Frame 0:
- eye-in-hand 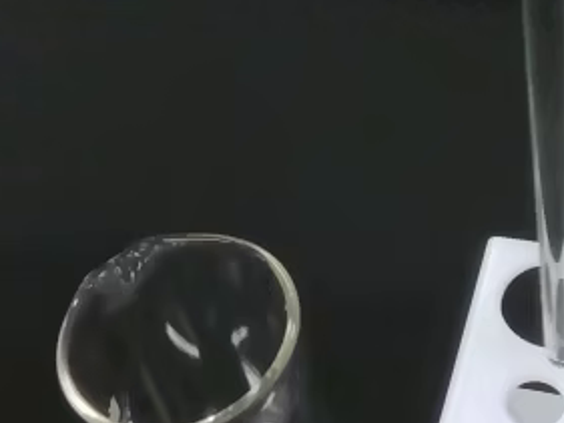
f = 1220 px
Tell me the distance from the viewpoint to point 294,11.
Roughly 58.5 cm.
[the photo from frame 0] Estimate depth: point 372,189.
Roughly 50.1 cm.
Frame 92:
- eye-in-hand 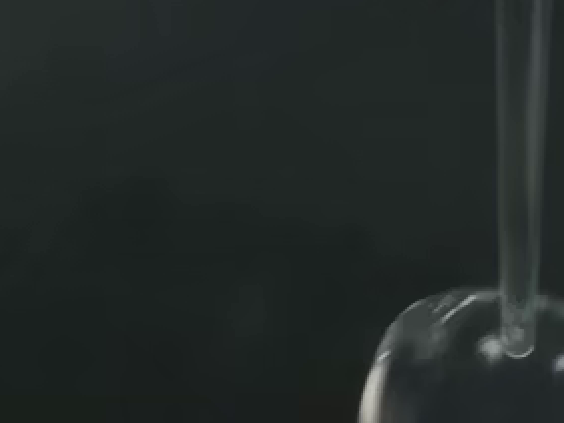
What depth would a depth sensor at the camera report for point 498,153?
Roughly 44.9 cm.
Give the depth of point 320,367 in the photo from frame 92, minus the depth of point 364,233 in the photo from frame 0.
-8.3 cm.
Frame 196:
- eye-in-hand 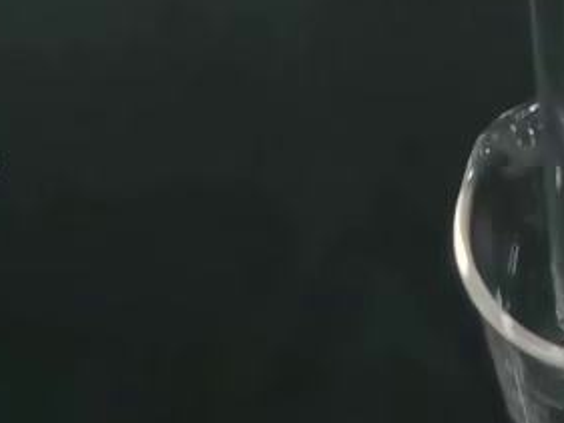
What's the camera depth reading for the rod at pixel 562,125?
Roughly 27.6 cm.
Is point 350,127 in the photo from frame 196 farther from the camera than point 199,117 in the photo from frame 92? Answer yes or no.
No.
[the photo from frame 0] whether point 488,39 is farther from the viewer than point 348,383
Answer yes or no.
Yes.
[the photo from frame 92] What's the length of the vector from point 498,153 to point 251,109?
Roughly 9.9 cm.
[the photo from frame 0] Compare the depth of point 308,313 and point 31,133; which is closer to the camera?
Point 308,313.
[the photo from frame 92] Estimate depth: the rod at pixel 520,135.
Roughly 45.1 cm.
